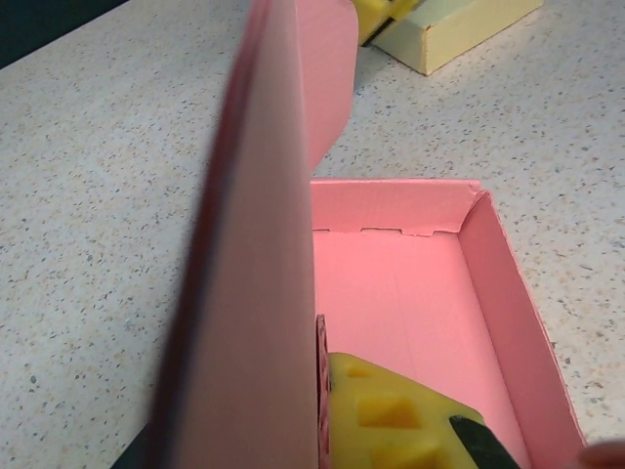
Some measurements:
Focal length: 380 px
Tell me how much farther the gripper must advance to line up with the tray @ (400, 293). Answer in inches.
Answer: 4.4 in
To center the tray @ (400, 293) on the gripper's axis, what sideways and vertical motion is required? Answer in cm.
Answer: Right 4.7 cm; down 5.6 cm
